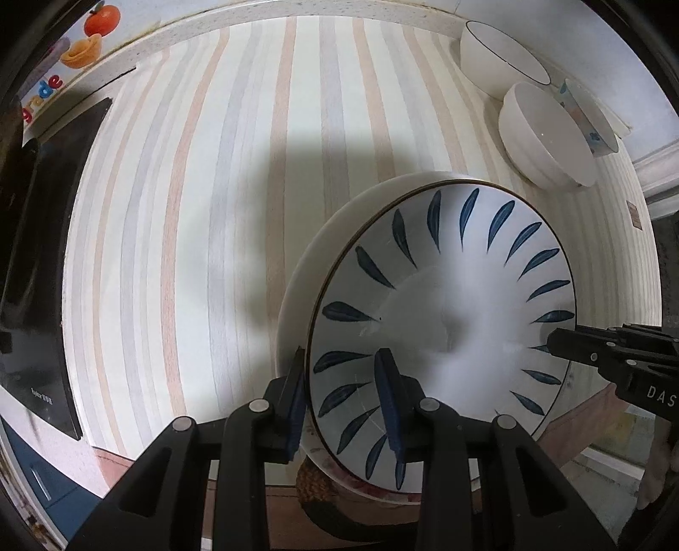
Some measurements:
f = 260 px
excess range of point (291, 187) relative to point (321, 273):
59 mm
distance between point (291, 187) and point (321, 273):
93 mm
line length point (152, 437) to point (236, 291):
152 mm
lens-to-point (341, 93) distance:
189 mm
